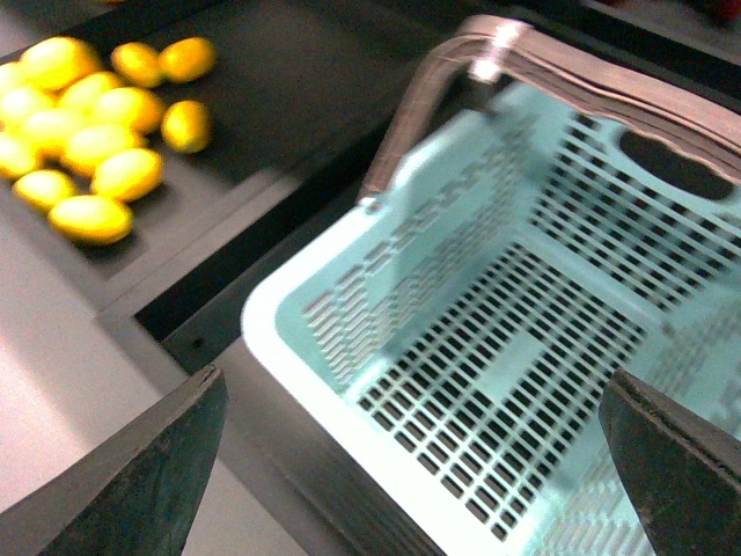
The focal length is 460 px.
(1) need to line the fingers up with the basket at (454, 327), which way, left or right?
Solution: right
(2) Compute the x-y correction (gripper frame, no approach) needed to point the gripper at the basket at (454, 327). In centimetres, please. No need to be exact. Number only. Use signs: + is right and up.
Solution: [8, -20]
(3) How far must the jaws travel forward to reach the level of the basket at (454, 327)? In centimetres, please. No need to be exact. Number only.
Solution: 30
